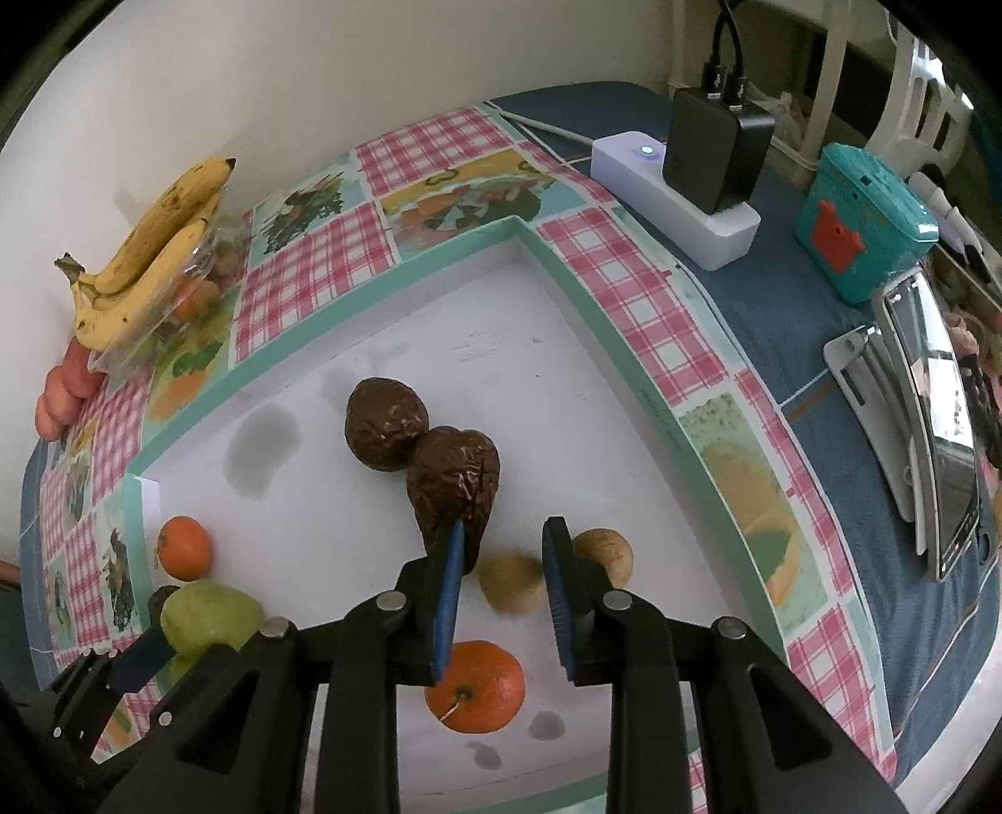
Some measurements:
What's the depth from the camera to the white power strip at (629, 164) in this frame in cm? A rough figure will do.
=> 18 centimetres
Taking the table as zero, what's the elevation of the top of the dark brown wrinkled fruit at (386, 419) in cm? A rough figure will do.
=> 3 centimetres
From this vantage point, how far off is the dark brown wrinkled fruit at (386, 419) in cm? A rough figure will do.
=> 14 centimetres
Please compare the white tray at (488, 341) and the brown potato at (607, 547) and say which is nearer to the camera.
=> The brown potato
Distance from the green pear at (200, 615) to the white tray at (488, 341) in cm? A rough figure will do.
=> 18 centimetres
